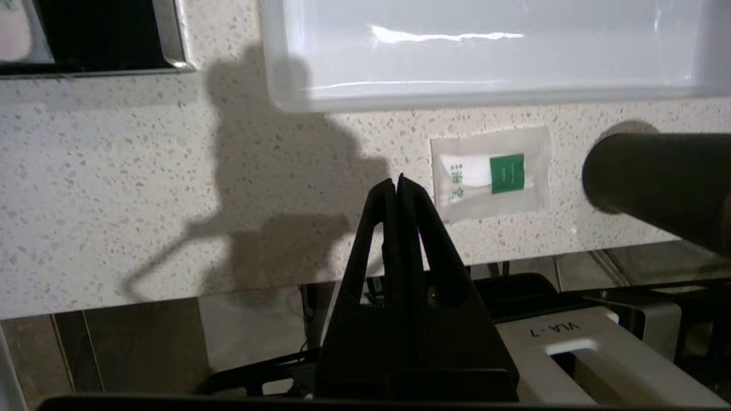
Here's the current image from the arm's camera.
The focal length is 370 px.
- Planning a pinch grasp on the plain white packet: how wide is it?
- Measured across, the plain white packet comes to 6.4 cm.
- What's the depth to the green label at x=506, y=166?
- The green label at x=506, y=166 sits 28.7 cm from the camera.
- What's the distance between the green label at x=506, y=166 and the plain white packet at x=468, y=201?
- In the real scene, the green label at x=506, y=166 and the plain white packet at x=468, y=201 are separated by 4.0 cm, point to point.
- What's the depth to the plain white packet?
- In camera coordinates, the plain white packet has a depth of 28.8 cm.
